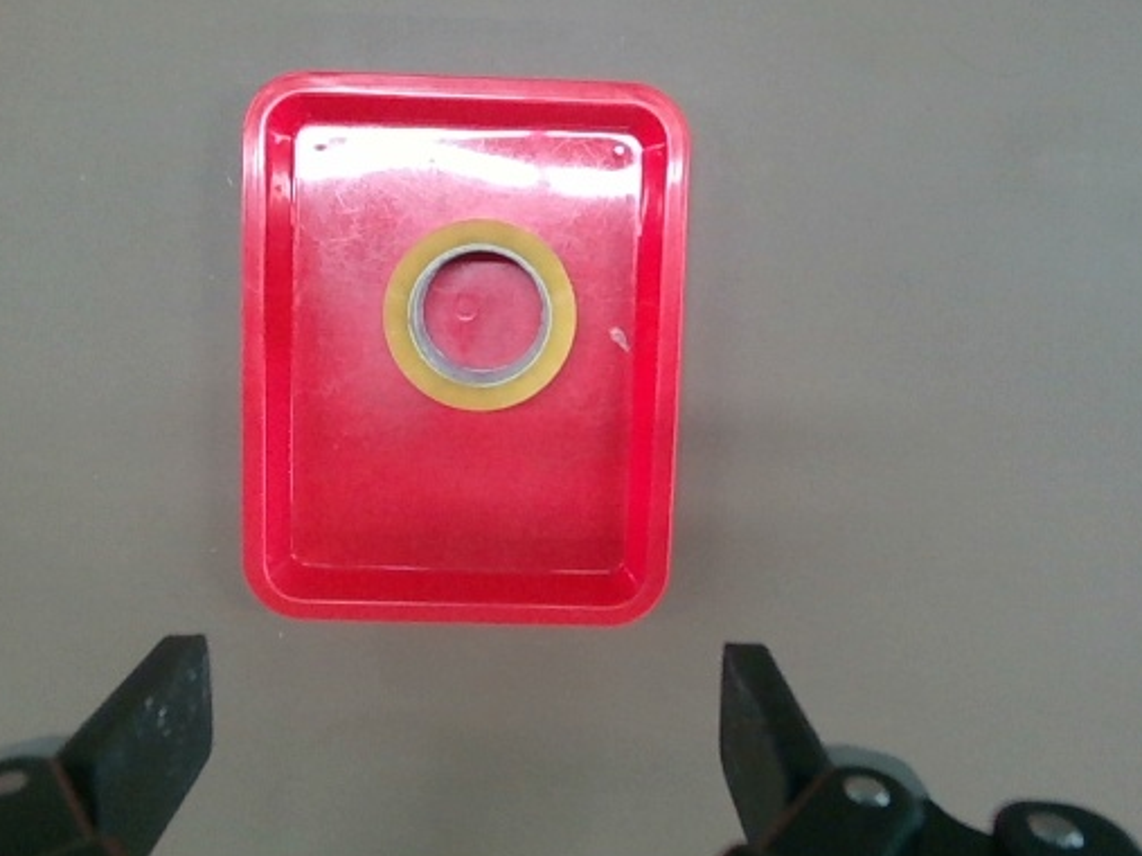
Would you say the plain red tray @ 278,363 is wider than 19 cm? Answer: Yes
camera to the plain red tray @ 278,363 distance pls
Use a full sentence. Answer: The plain red tray @ 278,363 appears at a camera distance of 53.9 cm.
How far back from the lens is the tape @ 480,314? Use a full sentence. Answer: The tape @ 480,314 lies at roughly 55.3 cm from the camera.
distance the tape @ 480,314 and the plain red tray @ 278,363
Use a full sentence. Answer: Measured point to point, the tape @ 480,314 and the plain red tray @ 278,363 are 12.9 cm apart.
